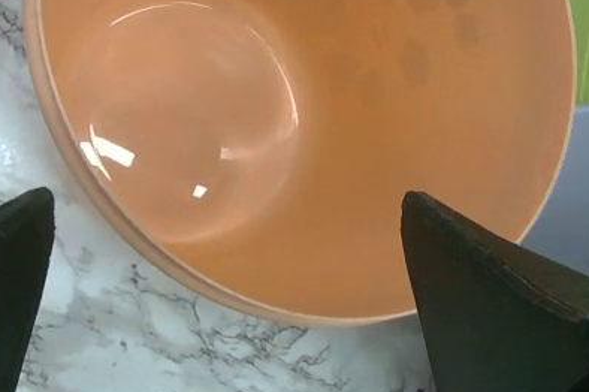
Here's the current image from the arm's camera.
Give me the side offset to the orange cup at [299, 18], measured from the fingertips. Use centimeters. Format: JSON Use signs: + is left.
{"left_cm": -3.9}
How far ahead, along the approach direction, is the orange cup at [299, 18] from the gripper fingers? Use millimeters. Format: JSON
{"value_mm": 236}
